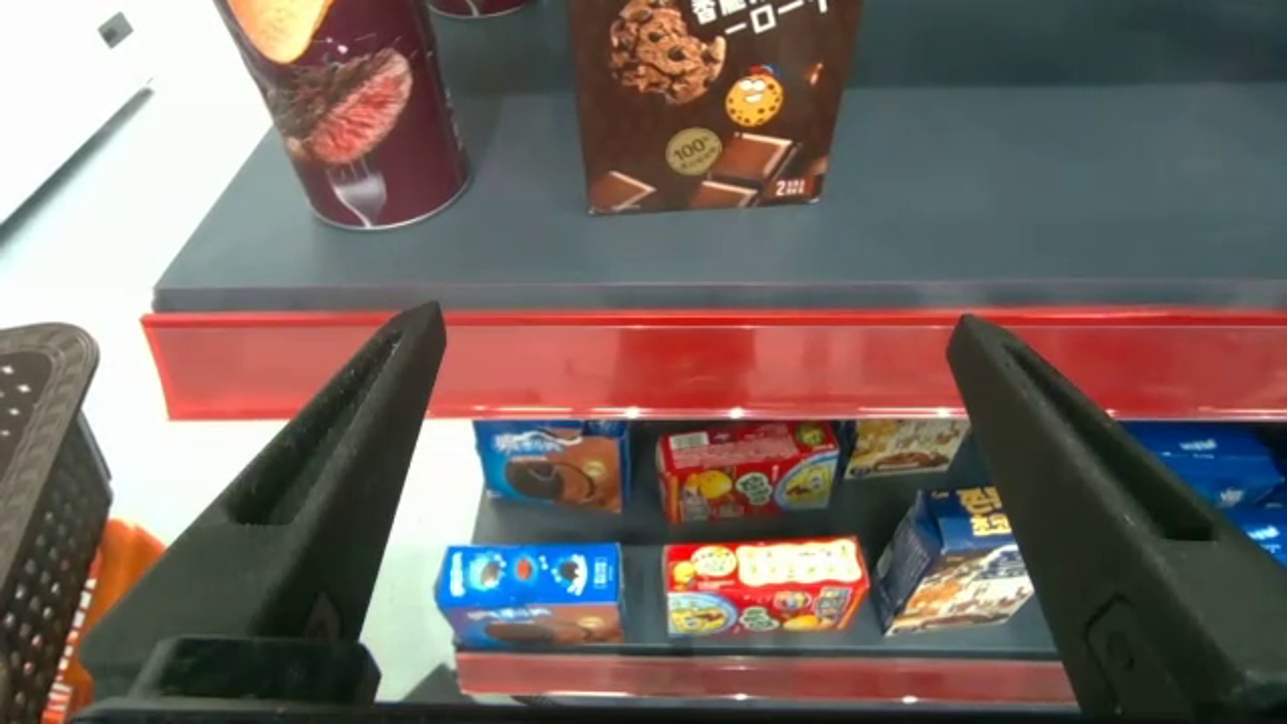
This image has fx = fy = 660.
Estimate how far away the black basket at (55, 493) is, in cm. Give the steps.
Real size ≈ 15.6 cm
Opposite edges: (55, 324), (55, 676)
Apparent size = 676 - 324 = 352 px
Depth = focal length × real size / apparent size = 660 × 15.6 / 352 = 29.2 cm
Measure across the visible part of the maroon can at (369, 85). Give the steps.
Real size ≈ 5.9 cm
Opposite edges: (278, 129), (435, 55)
Apparent size = √((435 - 278)² + (129 - 55)²) = 174 px
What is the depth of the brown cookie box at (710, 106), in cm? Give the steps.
Real size ≈ 8.4 cm
Opposite edges: (580, 106), (839, 106)
Apparent size = 839 - 580 = 259 px
Depth = focal length × real size / apparent size = 660 × 8.4 / 259 = 21.4 cm
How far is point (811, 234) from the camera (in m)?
0.229
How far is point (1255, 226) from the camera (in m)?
0.225
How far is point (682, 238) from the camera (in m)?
0.231
